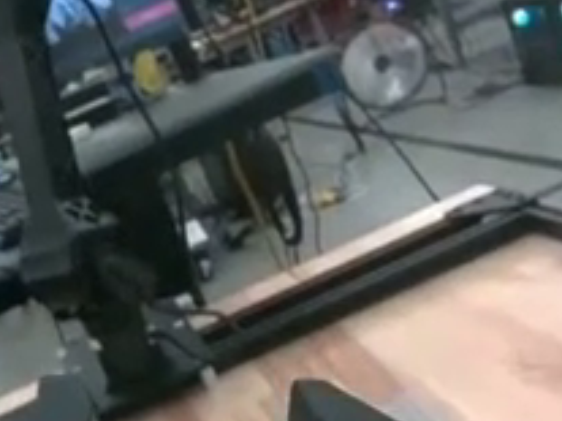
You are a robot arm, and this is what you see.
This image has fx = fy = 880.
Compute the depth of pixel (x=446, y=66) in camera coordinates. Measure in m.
4.89m
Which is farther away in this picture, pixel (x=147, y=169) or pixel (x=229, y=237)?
Pixel (x=229, y=237)
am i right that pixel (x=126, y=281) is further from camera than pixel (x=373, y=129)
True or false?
False
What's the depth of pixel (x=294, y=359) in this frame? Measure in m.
0.73m
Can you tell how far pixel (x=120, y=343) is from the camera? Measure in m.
0.74m
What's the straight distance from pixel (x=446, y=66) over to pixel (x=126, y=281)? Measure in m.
4.34m
